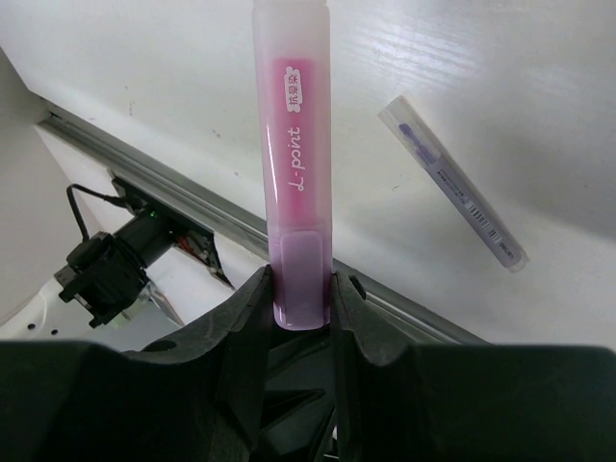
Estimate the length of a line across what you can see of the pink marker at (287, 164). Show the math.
Physical size: about 2.2 cm
Edge pixels: (263, 165), (330, 164)
Apparent size = sqrt((330 - 263)^2 + (165 - 164)^2) = 67 px
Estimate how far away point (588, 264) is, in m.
0.192
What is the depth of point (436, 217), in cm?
23.2
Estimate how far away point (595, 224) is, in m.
0.177
